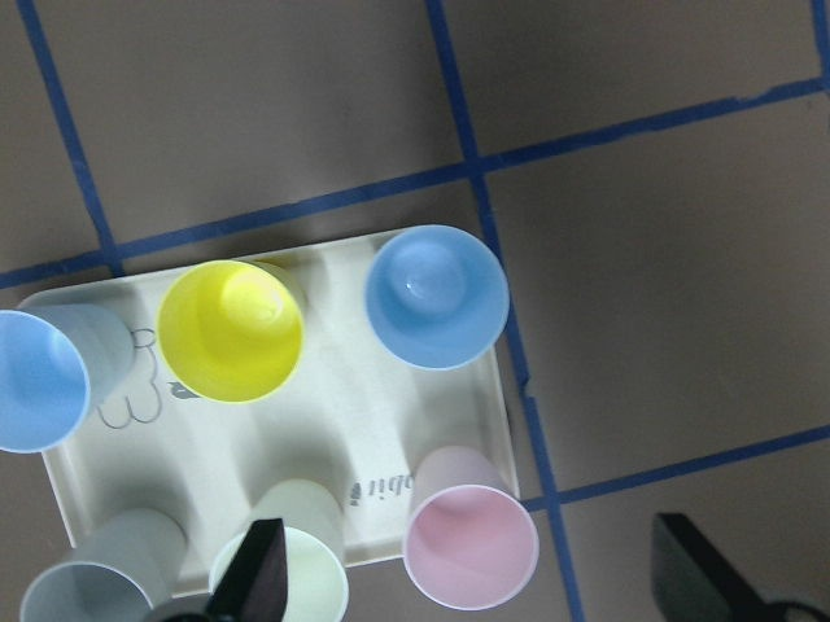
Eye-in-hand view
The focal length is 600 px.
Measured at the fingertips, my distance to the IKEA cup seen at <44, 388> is 27.3 cm.
